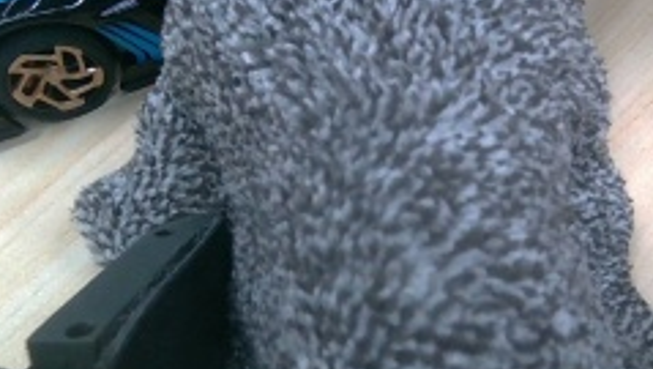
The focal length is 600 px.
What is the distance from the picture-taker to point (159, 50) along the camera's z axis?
120 millimetres

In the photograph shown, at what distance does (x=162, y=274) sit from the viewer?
0.073m

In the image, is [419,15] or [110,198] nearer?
[419,15]

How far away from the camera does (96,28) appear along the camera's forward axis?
0.112 meters

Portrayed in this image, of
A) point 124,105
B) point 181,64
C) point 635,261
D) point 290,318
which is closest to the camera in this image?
point 290,318

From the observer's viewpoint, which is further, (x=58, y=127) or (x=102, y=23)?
(x=58, y=127)

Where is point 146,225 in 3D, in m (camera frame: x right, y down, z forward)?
(-0.026, 0.006, 0.093)

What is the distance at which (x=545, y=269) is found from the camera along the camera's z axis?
0.046 meters

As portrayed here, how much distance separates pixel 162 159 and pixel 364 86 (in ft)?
0.148

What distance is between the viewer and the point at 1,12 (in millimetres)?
115

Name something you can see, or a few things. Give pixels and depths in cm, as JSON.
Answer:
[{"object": "cloth", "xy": [397, 195], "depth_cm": 5.0}]

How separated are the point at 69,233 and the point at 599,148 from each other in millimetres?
98

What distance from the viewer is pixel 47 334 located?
0.062 m

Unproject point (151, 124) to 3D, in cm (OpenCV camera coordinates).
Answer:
(-2.6, -0.9, 9.4)

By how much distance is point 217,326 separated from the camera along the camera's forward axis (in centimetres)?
8.3

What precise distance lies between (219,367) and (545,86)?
0.186ft

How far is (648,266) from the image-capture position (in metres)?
0.106
